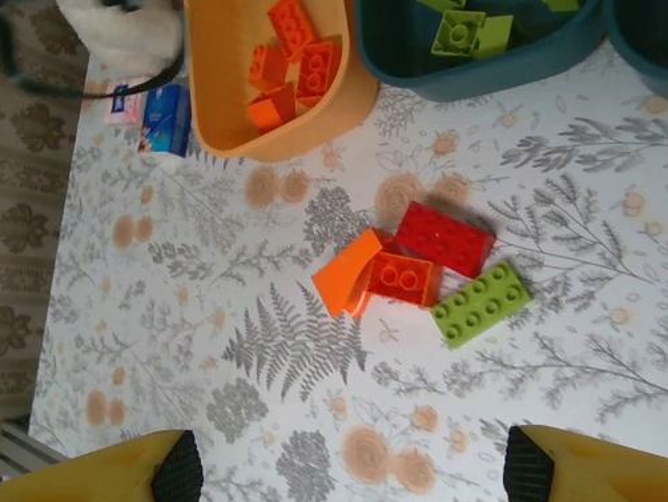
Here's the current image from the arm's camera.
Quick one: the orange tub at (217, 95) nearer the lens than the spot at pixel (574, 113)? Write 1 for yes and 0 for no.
0
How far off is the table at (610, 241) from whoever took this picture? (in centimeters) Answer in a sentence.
The table at (610, 241) appears at a camera distance of 31 cm.
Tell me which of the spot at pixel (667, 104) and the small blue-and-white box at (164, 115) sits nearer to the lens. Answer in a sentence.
Weighing the spot at pixel (667, 104) against the small blue-and-white box at (164, 115) for camera distance, the nearer is the spot at pixel (667, 104).
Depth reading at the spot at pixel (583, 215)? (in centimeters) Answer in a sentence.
Relative to the camera, the spot at pixel (583, 215) sits at a depth of 32 cm.
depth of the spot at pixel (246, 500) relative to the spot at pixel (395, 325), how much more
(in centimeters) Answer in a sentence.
The spot at pixel (246, 500) is farther from the camera than the spot at pixel (395, 325) by 6 cm.
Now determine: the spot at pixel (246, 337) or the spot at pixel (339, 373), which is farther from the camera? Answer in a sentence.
Between the spot at pixel (246, 337) and the spot at pixel (339, 373), the one lying at greater depth is the spot at pixel (246, 337).
